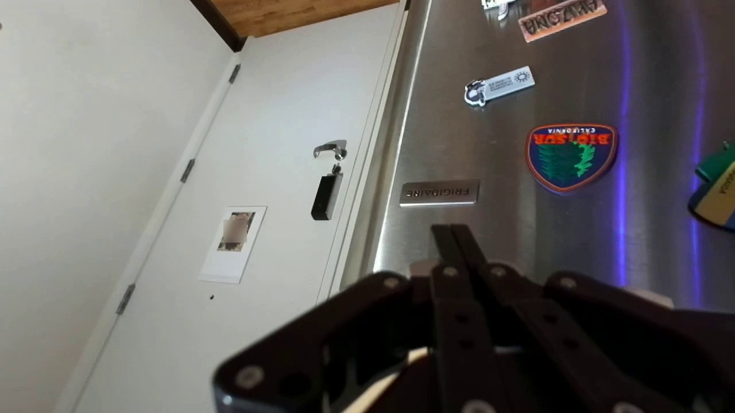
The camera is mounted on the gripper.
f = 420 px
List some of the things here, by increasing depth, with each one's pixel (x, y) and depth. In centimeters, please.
- stainless steel refrigerator: [468, 90]; 47.9 cm
- white paper with photo: [225, 263]; 167.7 cm
- white door: [295, 92]; 210.9 cm

